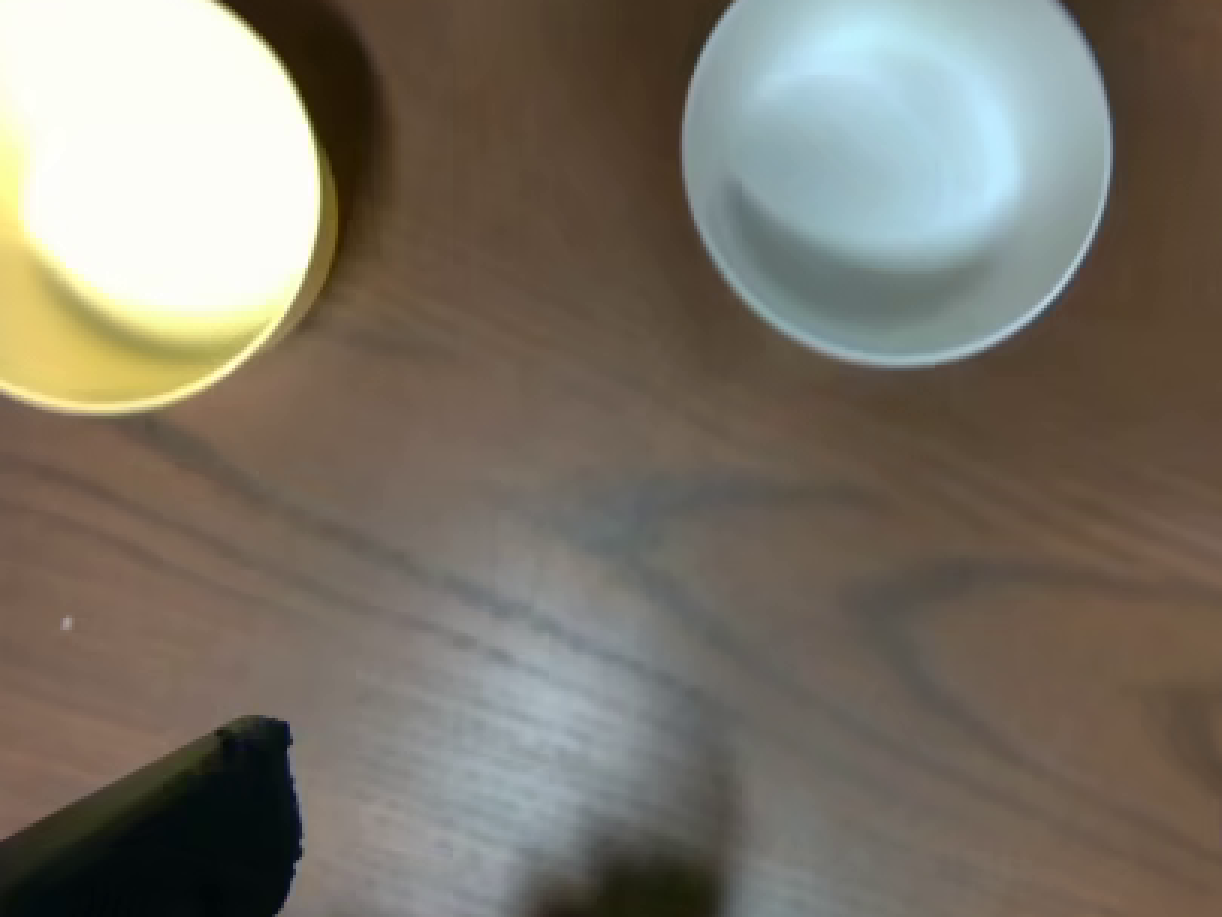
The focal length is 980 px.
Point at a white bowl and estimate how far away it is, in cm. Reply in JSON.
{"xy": [900, 110], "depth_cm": 31.2}
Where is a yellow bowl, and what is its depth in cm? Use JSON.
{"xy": [101, 212], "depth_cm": 30.2}
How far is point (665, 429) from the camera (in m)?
0.32
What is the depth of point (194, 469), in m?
0.31
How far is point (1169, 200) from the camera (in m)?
0.32
